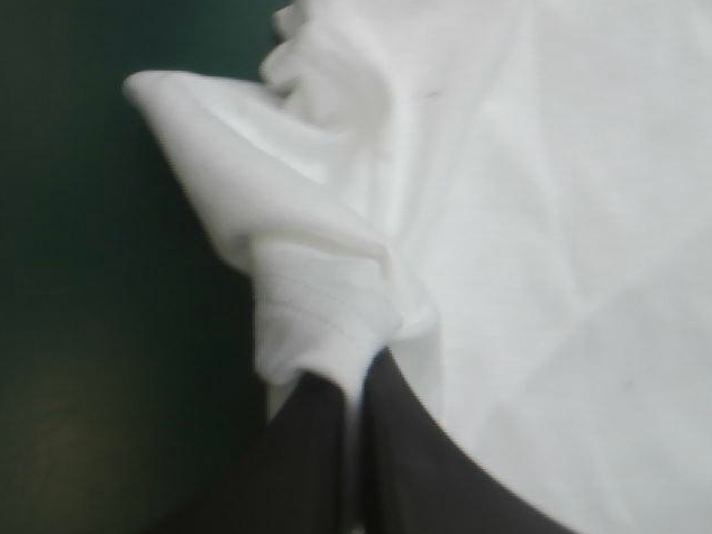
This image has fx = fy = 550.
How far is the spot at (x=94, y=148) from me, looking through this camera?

212 mm

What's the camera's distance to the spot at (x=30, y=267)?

207 mm

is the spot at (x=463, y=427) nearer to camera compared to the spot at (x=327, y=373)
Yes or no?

No

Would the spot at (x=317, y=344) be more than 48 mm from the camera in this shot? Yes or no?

Yes

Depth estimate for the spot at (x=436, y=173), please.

204 mm

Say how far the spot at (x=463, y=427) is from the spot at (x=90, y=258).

148 mm

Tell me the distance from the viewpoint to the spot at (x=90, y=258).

209 mm

